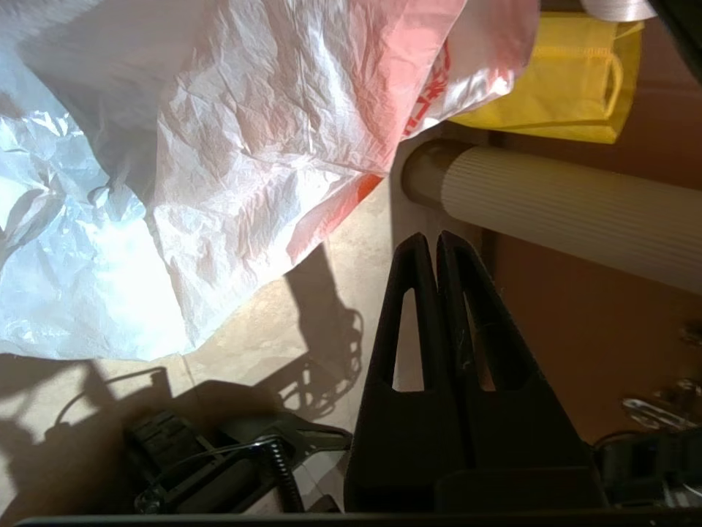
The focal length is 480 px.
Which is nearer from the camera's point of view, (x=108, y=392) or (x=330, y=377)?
(x=108, y=392)

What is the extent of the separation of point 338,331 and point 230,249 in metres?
0.693

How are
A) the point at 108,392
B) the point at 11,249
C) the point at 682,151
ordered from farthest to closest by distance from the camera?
1. the point at 682,151
2. the point at 108,392
3. the point at 11,249

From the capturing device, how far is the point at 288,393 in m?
0.913

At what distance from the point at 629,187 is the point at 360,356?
0.621m

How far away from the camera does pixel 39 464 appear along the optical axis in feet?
2.001

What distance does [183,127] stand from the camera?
0.240 m

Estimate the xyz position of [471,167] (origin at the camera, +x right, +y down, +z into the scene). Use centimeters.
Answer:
(21.1, -16.7, 82.0)

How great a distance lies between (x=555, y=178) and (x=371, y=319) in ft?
1.574

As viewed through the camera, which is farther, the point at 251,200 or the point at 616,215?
the point at 616,215

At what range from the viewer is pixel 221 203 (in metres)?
0.269

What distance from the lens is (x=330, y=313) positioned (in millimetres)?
929

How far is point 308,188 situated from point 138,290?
4.53 inches

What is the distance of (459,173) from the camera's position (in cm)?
83.1

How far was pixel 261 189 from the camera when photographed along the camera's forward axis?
0.264 meters

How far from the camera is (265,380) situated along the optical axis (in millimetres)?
855

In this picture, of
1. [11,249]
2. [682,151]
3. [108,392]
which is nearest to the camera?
[11,249]

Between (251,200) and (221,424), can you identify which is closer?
(251,200)

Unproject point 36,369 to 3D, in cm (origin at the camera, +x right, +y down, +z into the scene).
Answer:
(-36.1, 12.3, 57.9)

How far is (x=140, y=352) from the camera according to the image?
0.974 feet

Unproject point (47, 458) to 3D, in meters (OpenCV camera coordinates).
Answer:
(-0.372, 0.241, 0.615)

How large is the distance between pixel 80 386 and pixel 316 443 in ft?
0.989

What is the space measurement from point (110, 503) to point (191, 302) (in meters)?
0.518
